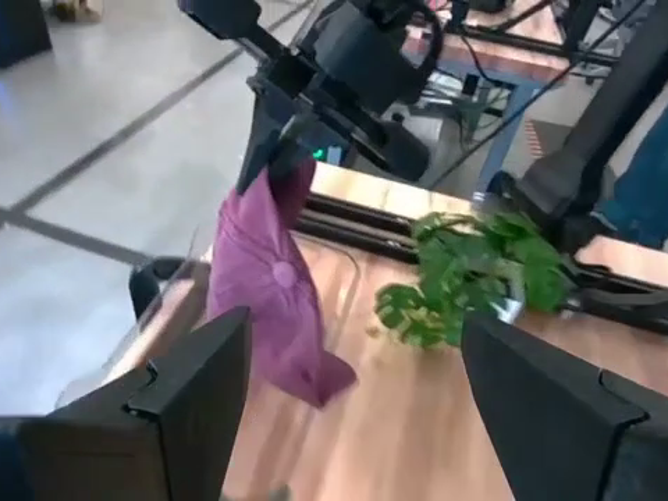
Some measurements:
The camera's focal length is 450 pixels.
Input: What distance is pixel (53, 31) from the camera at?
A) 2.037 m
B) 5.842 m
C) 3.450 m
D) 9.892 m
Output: C) 3.450 m
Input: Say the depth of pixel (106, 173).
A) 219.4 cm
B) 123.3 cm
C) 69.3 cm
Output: A) 219.4 cm
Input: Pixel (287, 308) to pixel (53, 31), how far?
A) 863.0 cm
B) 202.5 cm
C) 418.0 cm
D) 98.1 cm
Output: C) 418.0 cm
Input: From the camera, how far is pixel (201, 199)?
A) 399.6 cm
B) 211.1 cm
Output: B) 211.1 cm
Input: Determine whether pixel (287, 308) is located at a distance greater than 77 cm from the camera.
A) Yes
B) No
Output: B) No
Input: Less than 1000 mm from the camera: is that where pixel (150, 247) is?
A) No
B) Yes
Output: A) No
